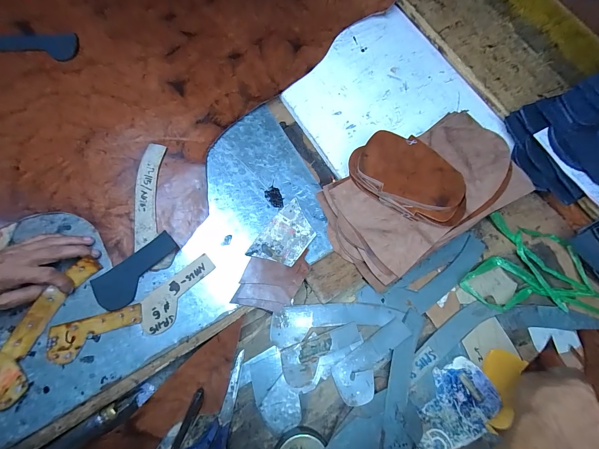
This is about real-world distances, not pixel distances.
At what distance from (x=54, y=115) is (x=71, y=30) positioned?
0.19 meters

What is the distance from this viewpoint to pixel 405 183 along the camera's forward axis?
1.268 ft

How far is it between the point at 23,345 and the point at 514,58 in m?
0.91

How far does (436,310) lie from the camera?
44.0 centimetres

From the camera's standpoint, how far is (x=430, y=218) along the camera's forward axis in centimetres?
38.6

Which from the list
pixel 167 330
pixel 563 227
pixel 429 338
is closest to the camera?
pixel 167 330

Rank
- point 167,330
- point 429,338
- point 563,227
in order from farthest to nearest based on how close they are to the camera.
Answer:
1. point 563,227
2. point 429,338
3. point 167,330

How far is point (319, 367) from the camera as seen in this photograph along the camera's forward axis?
40.4 centimetres

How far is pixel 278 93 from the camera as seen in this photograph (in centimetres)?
49.7

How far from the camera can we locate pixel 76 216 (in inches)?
16.26

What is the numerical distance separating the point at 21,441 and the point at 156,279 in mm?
230

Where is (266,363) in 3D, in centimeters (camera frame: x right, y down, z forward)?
(-5.0, 20.8, 40.2)

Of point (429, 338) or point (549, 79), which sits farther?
point (549, 79)

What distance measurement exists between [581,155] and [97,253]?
730 millimetres

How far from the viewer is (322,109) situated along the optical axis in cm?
49.2

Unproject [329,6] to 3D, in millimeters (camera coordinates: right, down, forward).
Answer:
(62, -447, 549)

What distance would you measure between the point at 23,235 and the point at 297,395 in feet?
1.55

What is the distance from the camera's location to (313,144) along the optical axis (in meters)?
0.48

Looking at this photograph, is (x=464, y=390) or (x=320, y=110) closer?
(x=464, y=390)

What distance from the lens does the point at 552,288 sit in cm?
44.7

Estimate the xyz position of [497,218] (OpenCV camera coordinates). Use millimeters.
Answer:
(338, -9, 459)

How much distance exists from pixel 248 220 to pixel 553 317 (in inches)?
20.81
